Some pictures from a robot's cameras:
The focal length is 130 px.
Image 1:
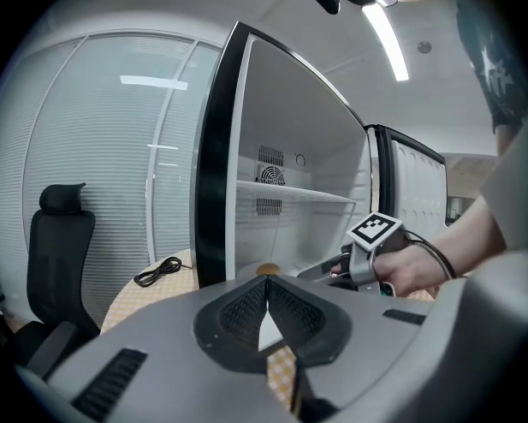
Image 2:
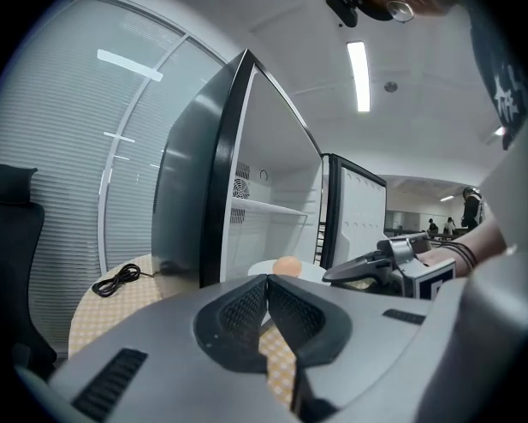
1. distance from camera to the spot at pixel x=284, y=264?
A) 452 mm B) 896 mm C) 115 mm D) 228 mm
D)
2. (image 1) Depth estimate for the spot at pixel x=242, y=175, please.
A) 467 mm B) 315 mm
B)
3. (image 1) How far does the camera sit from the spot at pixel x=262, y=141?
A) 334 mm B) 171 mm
A)
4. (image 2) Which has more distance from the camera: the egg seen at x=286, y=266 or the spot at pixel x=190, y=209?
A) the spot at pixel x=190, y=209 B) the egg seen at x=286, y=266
B)
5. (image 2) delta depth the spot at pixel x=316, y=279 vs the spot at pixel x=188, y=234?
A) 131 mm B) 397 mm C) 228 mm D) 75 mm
D)
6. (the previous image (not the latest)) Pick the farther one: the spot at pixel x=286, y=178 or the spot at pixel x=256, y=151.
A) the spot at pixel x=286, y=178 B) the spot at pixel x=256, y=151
A)
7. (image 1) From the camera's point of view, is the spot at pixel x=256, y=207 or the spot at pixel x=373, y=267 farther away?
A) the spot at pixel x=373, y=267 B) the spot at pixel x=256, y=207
B)
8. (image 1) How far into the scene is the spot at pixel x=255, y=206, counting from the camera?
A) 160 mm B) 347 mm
B)
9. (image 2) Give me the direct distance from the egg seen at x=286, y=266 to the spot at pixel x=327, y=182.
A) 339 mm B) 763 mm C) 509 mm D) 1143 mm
A)
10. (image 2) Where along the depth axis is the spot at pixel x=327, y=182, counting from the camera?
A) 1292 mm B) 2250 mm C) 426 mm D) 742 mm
C)
